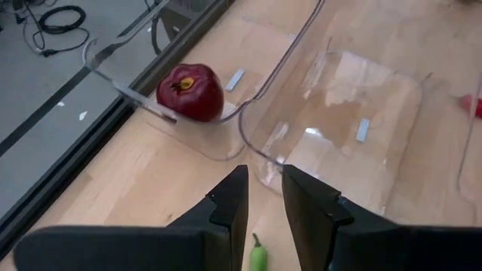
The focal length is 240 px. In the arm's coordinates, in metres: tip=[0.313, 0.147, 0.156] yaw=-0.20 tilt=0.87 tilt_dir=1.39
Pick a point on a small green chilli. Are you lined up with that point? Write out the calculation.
Small green chilli: pixel (257, 257)
Spot straight below the gripper: (257, 236)
Error right in the image ≈ -0.001 m
Error up in the image ≈ -0.021 m
Image right, in the arm's axes = (cos(yaw), sin(yaw)) = (cos(-0.20), sin(-0.20)) = (0.980, -0.199)
Image up, in the arm's axes = (-sin(yaw), cos(yaw)) = (0.199, 0.980)
Move = error right * image right + error up * image up = -0.001 * (0.980, -0.199) + (-0.021) * (0.199, 0.980) = (-0.005, -0.020) m
Goal = tip + move = (0.313, 0.147) + (-0.005, -0.020) = (0.308, 0.127) m
Length of the move = sqrt((-0.005)^2 + (-0.020)^2) = 0.021 m
Lined up (within 0.02 m)? 0.021 >= 0.02, so no
